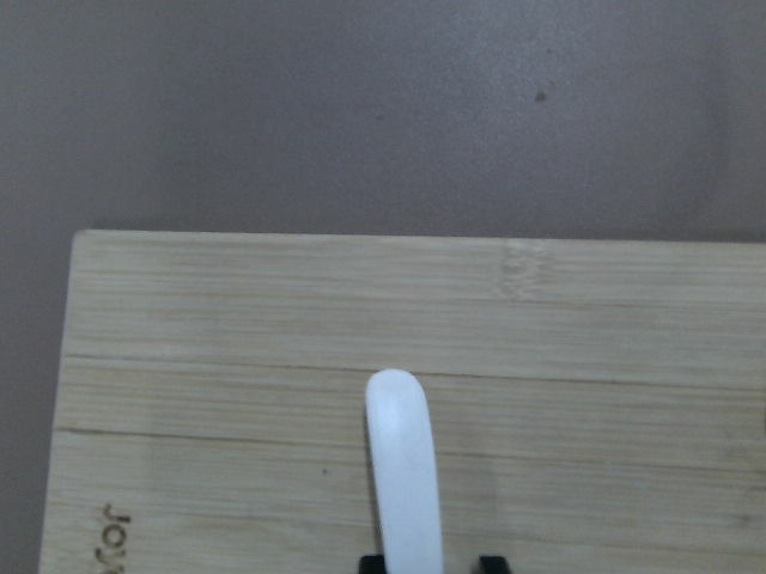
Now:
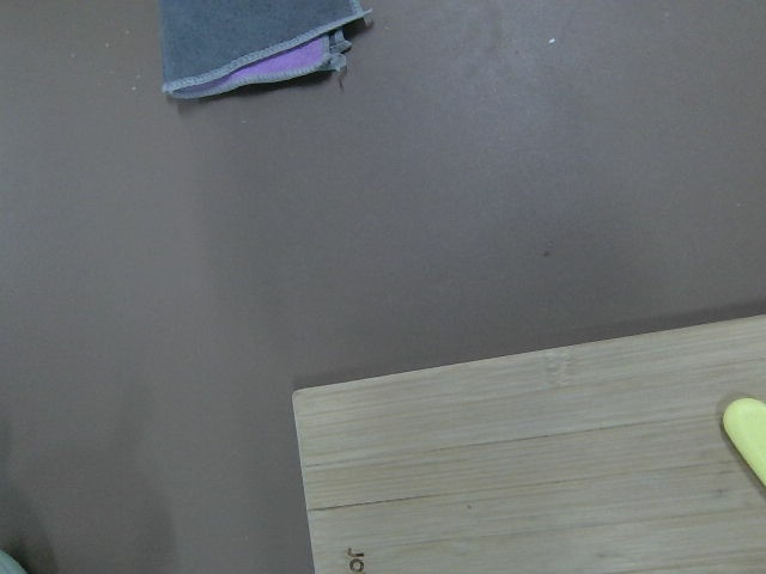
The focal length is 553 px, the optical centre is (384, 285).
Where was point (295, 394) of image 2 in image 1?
[79, 233]
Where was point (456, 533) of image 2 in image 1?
[293, 512]
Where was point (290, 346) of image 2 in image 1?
[100, 166]
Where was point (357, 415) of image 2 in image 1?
[173, 287]
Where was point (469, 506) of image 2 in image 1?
[325, 470]
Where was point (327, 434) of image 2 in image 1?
[116, 309]
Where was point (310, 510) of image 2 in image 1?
[58, 429]
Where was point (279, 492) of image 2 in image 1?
[28, 394]
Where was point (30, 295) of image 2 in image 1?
out of view
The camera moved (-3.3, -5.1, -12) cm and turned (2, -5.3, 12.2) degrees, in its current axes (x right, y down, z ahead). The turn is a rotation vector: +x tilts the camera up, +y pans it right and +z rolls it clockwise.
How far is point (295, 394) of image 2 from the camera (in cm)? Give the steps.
Same point in image 1: (79, 233)
Lens distortion: small
With the camera's turn undone = (79, 233) rotated by (-2, 5.3, -12.2) degrees = (141, 311)
Shift in x = 141 − 295 = -154 px
Pixels from centre = 141 − 384 = -243 px
Depth = (focal length × move right − pixels from centre × move ahead) ÷ shift = (553 × (-3.3) − (-243) × (-12)) ÷ (-154) = (-1824.9 − 2916) ÷ (-154) = -4740.9 ÷ (-154) = 30.8 cm
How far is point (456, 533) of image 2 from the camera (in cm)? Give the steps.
Same point in image 1: (293, 512)
Lens distortion: small
With the camera's turn undone = (293, 512) rotated by (-2, 5.3, -12.2) degrees = (396, 542)
Shift in x = 396 − 456 = -60 px
Pixels from centre = 396 − 384 = 12 px
Depth = (focal length × move right − pixels from centre × move ahead) ÷ shift = (553 × (-3.3) − 12 × (-12)) ÷ (-60) = (-1824.9 − (-144)) ÷ (-60) = -1680.9 ÷ (-60) = 28.0 cm
